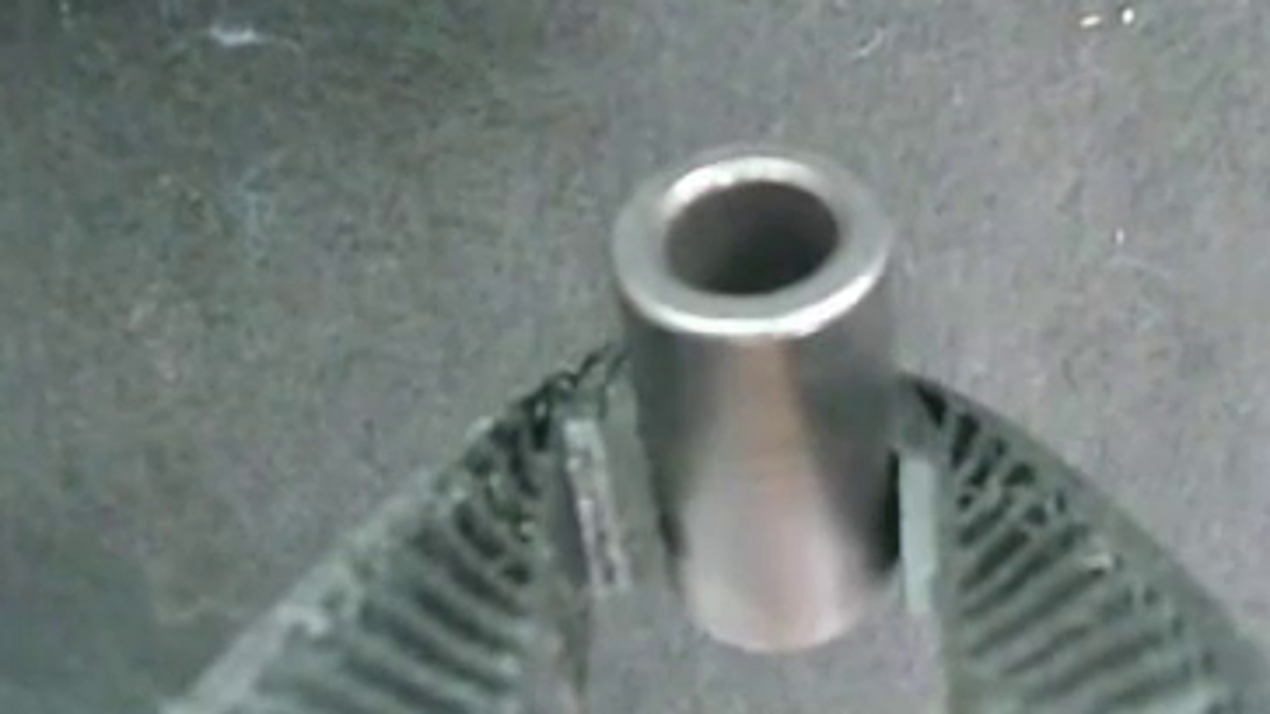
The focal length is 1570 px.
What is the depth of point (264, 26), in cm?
16.5
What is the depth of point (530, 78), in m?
0.169
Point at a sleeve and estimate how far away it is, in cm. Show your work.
Location: (753, 379)
Edge pixels: (638, 408), (896, 395)
Apparent size = √((896 - 638)² + (408 - 395)²) = 258 px
Physical size ≈ 1.8 cm
Distance from the camera = focal length × physical size / apparent size = 1570 × 1.8 / 258 = 11.0 cm
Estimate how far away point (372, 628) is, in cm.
9.4
